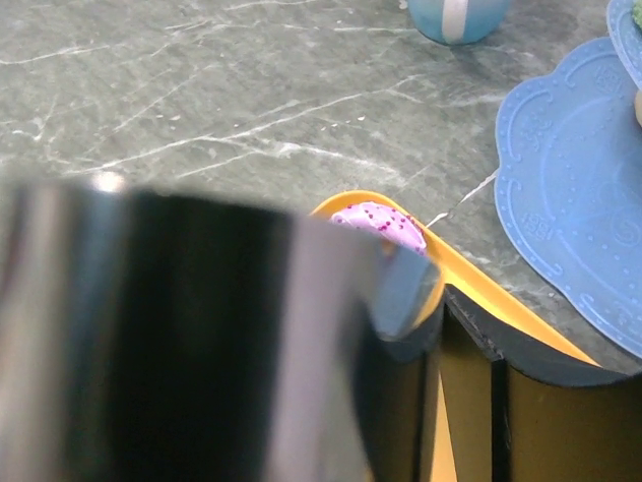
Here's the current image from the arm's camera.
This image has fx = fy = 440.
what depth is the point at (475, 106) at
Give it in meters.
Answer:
0.329 meters
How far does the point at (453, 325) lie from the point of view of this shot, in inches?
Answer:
3.9 inches
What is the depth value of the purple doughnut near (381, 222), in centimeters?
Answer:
25.6 centimeters
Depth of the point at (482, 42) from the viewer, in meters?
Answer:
0.358 meters
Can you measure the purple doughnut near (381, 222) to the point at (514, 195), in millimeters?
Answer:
96 millimeters
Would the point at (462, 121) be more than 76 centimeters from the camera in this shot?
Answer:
no
